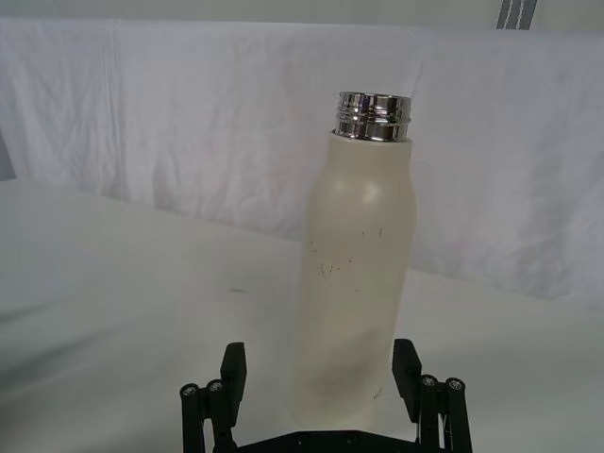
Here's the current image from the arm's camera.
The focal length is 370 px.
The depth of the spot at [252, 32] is 54.3cm.
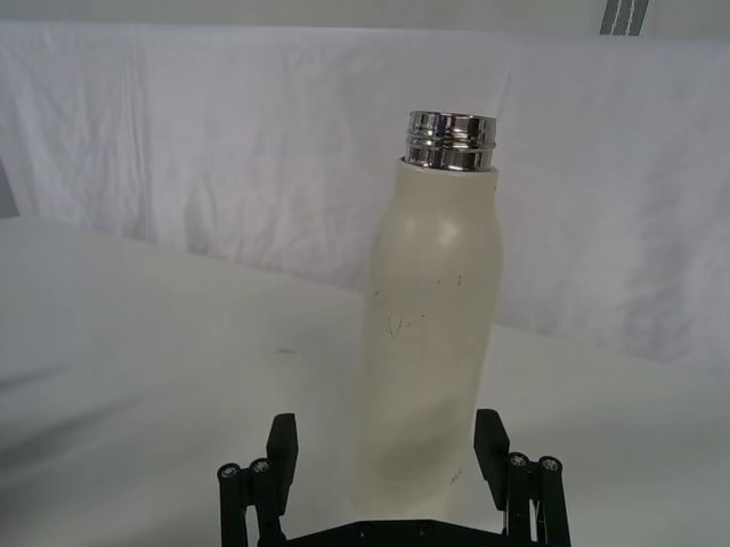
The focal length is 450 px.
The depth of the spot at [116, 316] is 49.2cm.
